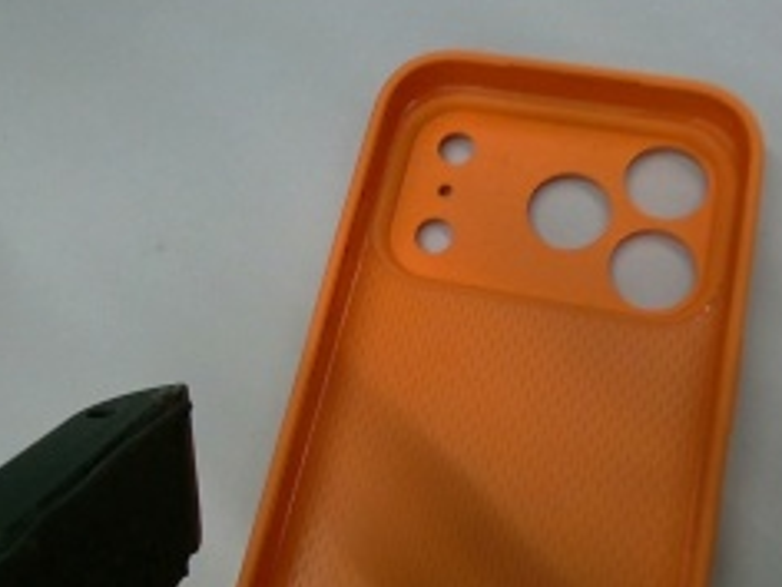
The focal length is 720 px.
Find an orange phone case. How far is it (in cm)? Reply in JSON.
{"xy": [518, 456], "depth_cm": 13.2}
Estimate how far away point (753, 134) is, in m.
0.136
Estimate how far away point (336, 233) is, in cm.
14.1
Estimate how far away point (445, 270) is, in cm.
14.4
